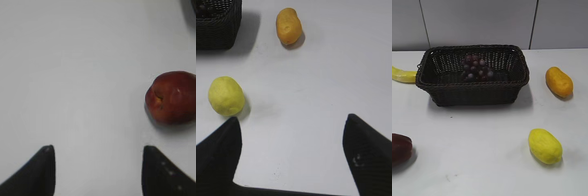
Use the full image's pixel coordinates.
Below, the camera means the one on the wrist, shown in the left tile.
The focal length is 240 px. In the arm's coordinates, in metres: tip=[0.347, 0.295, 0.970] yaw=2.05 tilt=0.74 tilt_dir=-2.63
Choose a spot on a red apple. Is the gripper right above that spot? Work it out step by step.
Red apple: at (179, 97)
Where the gripper would land: (99, 184)
Gap right in the picture: about 0.096 m
Gap up in the picture: about 0.098 m
Picture right, in the arm's axes = (cos(yaw), sin(yaw)) = (cos(2.05), sin(2.05)) = (-0.461, 0.887)
Picture up, in the arm's axes = (-sin(yaw), cos(yaw)) = (-0.887, -0.461)
Move = gap right * picture right + gap up * picture up = 0.096 * (-0.461, 0.887) + 0.098 * (-0.887, -0.461) = (-0.131, 0.040) m
Target = tip + move = (0.347, 0.295) + (-0.131, 0.040) = (0.216, 0.335) m
Distance to move = sqrt((-0.131)^2 + 0.040^2) = 0.137 m
Lined up (within 0.02 m)? 0.137 >= 0.02, so no
